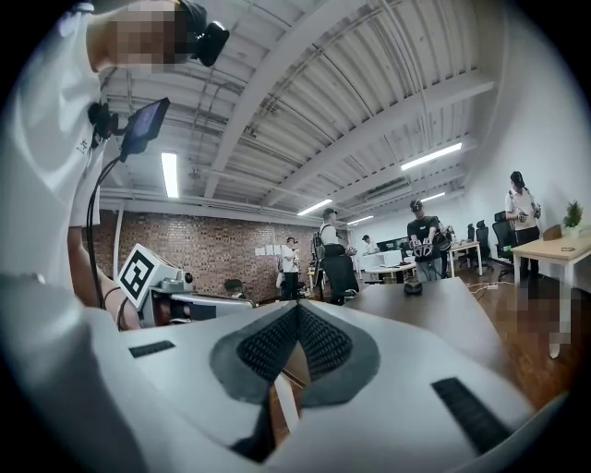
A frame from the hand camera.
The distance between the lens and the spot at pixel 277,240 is 4.482 m.
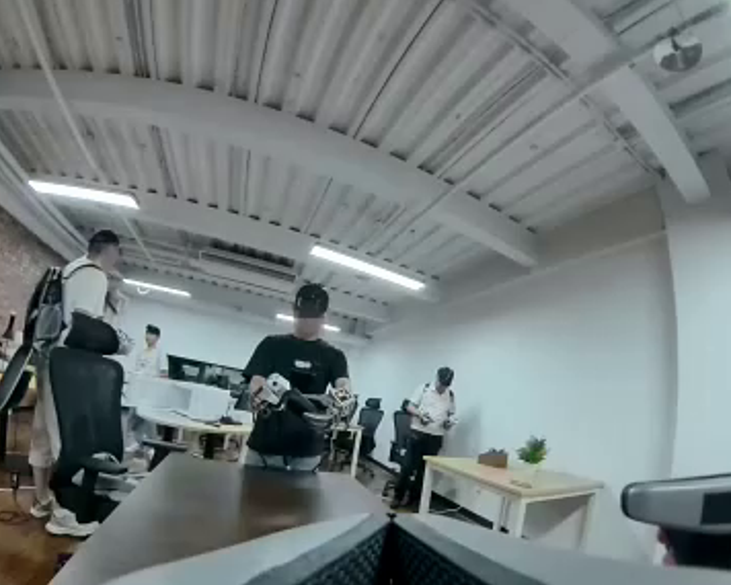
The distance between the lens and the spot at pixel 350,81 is 1.909 m.
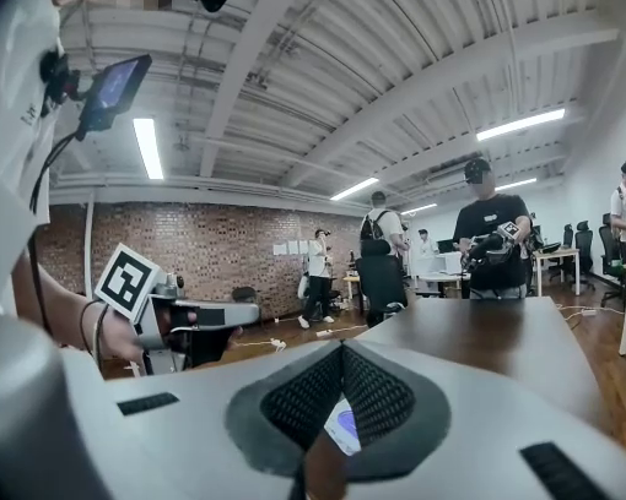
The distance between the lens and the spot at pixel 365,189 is 4.404 m.
